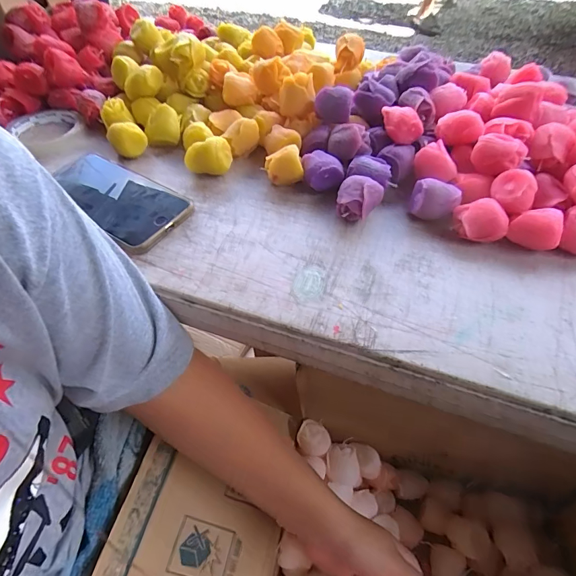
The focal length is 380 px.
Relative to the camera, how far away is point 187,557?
1.171 ft

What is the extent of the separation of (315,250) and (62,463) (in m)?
0.285

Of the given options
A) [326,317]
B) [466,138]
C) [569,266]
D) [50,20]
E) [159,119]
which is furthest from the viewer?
[50,20]

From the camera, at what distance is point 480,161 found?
361 mm

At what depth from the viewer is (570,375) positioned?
10.72 inches

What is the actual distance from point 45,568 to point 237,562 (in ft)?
0.541

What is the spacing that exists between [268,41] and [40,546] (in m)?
0.610

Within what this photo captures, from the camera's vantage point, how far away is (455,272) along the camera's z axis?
0.333m

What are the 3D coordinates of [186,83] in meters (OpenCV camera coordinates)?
(-0.125, -0.250, 0.471)

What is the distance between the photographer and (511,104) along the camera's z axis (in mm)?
398

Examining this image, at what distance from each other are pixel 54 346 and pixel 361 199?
0.267 metres

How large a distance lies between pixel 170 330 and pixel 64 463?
0.476 feet

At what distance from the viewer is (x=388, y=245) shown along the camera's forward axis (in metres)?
0.351

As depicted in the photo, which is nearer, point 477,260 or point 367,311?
point 367,311

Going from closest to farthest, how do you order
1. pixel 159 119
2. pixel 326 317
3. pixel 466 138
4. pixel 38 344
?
pixel 38 344, pixel 326 317, pixel 466 138, pixel 159 119

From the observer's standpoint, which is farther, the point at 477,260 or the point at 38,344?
the point at 477,260

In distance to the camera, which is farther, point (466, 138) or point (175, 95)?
point (175, 95)

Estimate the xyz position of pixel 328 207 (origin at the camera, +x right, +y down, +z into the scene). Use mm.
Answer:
(41, -80, 383)

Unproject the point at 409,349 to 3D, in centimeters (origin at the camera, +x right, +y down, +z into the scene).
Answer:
(9.1, 4.6, 28.8)

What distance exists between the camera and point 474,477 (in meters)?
0.463

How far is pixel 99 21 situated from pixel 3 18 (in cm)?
12.3

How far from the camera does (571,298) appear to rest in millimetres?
313

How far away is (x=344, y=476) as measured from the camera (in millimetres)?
436
